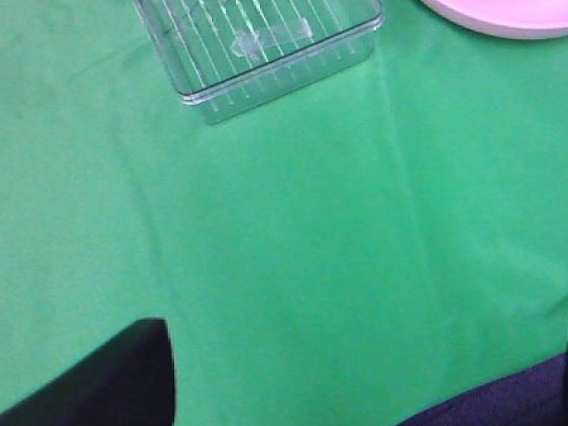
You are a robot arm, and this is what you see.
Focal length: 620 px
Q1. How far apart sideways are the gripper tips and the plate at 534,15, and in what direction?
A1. It's 11.9 centimetres right.

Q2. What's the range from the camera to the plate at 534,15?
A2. It's roughly 42.8 centimetres from the lens.

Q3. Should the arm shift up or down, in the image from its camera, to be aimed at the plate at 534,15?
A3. The answer is up.

